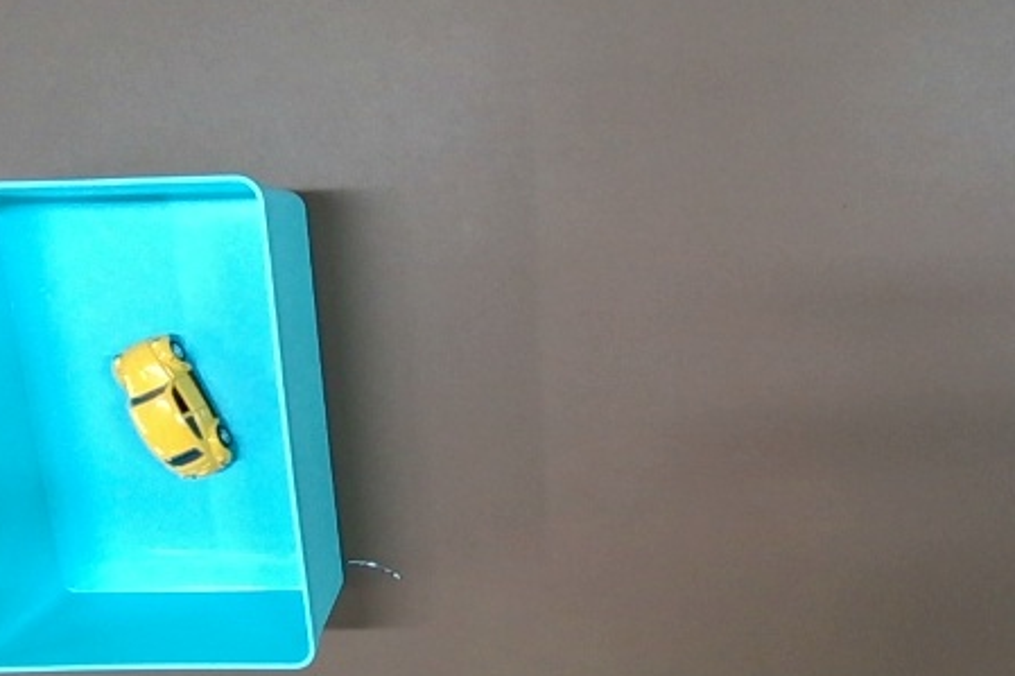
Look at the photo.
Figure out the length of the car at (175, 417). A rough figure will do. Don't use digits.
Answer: ten centimetres
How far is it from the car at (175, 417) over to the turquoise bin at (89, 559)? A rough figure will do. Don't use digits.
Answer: sixteen centimetres
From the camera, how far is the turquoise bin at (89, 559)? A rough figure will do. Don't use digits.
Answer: sixty-eight centimetres
